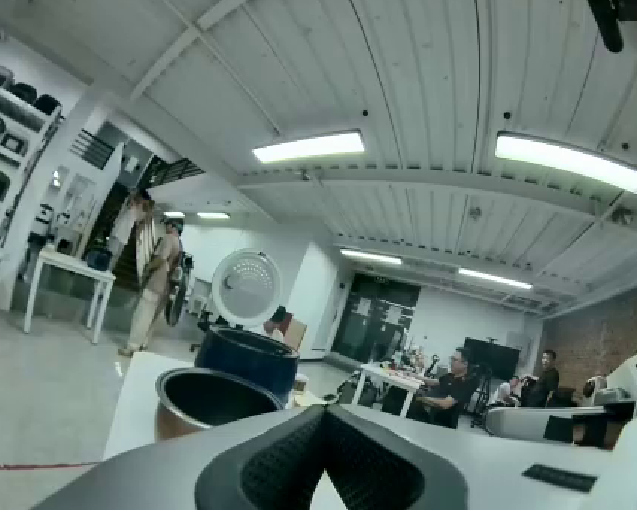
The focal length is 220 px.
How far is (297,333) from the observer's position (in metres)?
3.853

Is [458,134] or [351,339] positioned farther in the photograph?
[351,339]

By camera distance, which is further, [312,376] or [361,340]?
[361,340]

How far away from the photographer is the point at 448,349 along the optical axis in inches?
160.55

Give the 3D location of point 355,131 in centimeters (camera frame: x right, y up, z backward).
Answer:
(28.2, 96.6, -168.6)

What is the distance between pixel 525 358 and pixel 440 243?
3207mm

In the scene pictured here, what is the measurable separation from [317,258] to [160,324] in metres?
2.993

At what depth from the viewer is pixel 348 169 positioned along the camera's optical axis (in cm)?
271.2

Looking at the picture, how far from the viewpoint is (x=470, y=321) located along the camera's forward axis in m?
4.137

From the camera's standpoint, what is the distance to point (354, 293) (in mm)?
5193

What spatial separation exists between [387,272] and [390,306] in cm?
79.1

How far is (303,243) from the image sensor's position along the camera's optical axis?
4.188 metres

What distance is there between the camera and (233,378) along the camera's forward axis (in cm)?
41.8

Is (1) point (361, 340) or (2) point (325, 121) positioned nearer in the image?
(2) point (325, 121)

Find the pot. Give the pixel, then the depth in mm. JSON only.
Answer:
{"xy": [206, 395], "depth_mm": 373}

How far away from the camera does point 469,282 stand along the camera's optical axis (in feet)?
13.168

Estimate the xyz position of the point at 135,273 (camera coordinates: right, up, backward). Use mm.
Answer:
(-4026, -269, -4186)

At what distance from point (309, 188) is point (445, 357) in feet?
13.932
